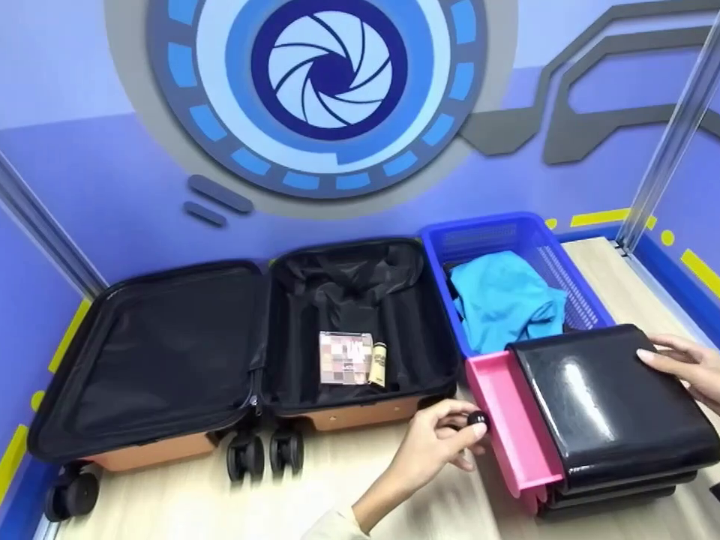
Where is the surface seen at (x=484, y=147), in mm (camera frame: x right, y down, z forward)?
(242, -238, 751)

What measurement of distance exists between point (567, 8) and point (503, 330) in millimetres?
530

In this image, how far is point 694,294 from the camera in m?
0.788

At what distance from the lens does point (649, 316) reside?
753mm

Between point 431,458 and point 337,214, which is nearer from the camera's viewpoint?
point 431,458

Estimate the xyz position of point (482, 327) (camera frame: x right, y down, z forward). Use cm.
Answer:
(21.8, 10.3, 69.5)

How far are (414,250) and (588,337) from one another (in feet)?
1.291

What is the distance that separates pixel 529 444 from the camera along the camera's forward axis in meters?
0.500

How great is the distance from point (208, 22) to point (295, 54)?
0.398 feet

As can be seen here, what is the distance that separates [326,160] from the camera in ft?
2.421

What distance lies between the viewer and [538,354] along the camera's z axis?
0.528m

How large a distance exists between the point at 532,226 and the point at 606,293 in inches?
8.28

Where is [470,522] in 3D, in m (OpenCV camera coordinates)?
(0.157, 0.359, 0.560)

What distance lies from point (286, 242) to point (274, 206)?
0.290ft

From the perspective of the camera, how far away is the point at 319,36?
0.588 metres

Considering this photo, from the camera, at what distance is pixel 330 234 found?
2.824ft

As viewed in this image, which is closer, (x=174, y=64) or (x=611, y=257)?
(x=174, y=64)

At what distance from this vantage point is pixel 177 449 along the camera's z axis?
65.9 centimetres

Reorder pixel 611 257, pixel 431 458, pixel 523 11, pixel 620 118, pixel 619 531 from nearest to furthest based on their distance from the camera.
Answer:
pixel 431 458
pixel 619 531
pixel 523 11
pixel 620 118
pixel 611 257

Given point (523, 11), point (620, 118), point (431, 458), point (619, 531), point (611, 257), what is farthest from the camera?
point (611, 257)

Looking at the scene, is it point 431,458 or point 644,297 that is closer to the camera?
point 431,458

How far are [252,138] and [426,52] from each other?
0.320 meters

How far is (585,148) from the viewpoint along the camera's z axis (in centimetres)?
76.7
